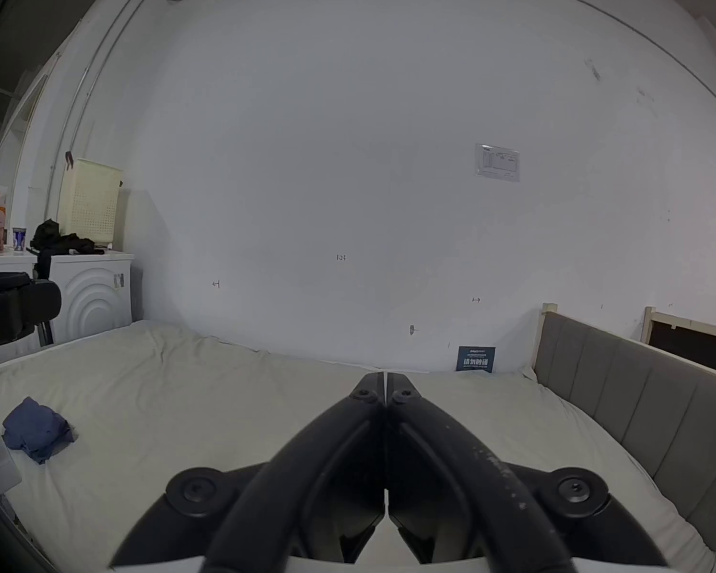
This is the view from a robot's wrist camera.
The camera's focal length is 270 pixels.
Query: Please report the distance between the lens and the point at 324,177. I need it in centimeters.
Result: 116.5 centimeters.
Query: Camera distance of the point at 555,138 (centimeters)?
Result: 98.1 centimeters.
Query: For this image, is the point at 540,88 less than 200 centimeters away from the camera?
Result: Yes.
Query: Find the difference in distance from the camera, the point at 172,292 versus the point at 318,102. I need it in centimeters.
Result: 22.1 centimeters.
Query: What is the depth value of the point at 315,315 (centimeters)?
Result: 123.3 centimeters.
